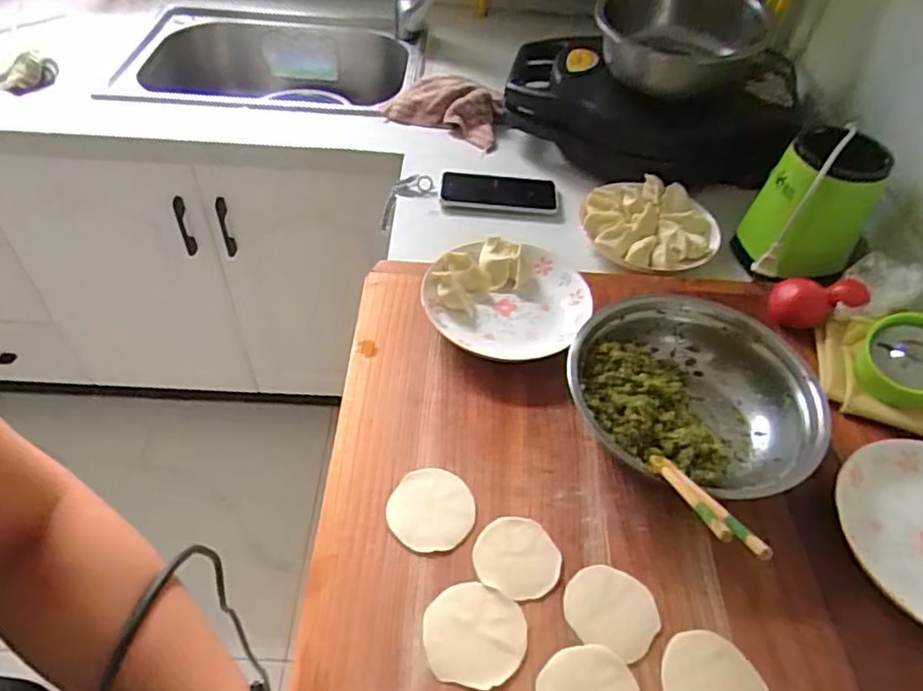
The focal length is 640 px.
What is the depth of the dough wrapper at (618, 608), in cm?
49.1
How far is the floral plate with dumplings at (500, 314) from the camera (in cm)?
68.9
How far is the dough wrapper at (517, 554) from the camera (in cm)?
51.8
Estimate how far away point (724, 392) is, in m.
0.56
